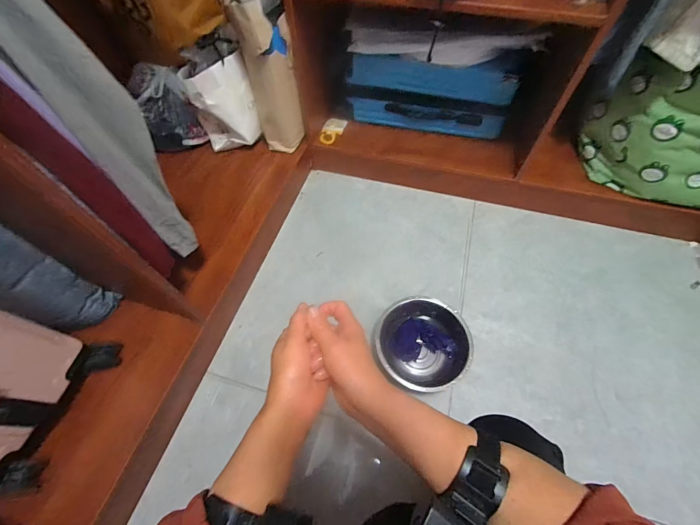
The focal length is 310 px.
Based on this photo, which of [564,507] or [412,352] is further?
[412,352]

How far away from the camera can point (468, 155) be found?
1049 millimetres

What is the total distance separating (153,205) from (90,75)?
0.709ft

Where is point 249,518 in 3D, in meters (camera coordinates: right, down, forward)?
(-0.078, 0.198, 0.238)

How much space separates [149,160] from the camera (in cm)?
57.3

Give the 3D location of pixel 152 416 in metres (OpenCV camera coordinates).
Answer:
(-0.400, 0.312, 0.626)

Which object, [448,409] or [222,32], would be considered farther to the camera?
[222,32]

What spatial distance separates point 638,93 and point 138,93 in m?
1.388

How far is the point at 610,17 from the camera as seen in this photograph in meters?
0.585

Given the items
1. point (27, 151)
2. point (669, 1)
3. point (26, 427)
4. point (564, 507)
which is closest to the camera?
point (564, 507)

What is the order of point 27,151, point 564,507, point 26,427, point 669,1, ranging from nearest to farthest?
point 564,507 < point 27,151 < point 26,427 < point 669,1

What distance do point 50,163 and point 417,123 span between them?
0.962 metres

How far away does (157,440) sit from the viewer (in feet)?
2.152

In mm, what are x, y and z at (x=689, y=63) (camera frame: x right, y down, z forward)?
(703, -412, 639)

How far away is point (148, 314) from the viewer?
75.1 cm

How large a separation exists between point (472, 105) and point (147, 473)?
4.183ft

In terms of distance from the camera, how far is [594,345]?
789 mm

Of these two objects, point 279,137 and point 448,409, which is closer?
point 448,409

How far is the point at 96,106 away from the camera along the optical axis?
0.477 meters

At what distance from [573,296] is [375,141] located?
2.569 ft

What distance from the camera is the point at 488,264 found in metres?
0.922

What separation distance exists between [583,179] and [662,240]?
279 mm

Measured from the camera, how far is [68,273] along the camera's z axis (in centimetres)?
62.8
